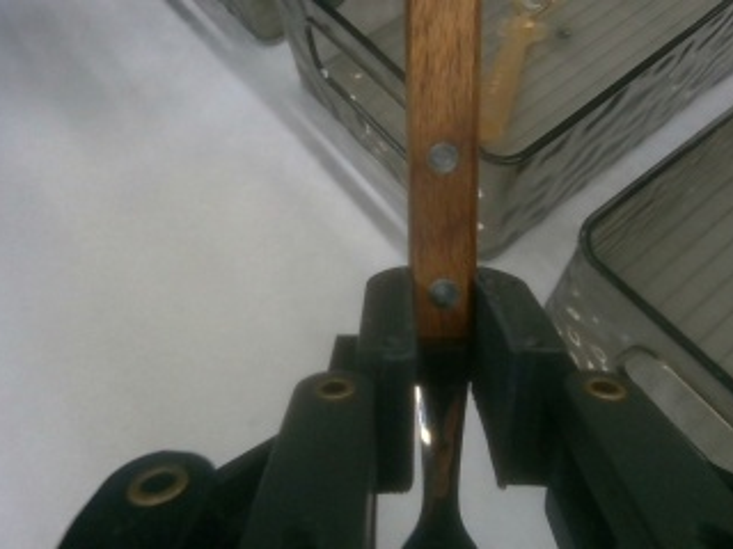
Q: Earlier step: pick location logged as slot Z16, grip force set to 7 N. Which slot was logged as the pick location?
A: Slot Z16
Q: The spot at pixel (111, 380) or the riveted handle near (440, 161), farther from camera? Answer in JSON.
A: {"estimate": "spot at pixel (111, 380)"}
Q: Compare the spot at pixel (30, 305) with the spot at pixel (525, 374): which one is closer to the camera? Answer in JSON.
A: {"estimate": "spot at pixel (525, 374)"}
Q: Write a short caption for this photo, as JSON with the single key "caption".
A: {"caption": "A dark gripper holds a wooden-handled metal utensil near see-through grey baskets"}
Q: What's the distance from my viewpoint to the spot at pixel (202, 179) in mm? Answer in JSON.
A: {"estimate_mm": 259}
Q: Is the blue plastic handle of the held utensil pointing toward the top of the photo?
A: The handle does point toward the top, but it is brown wood rather than blue plastic.
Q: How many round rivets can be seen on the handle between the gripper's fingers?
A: Two round rivets can be seen on the handle.
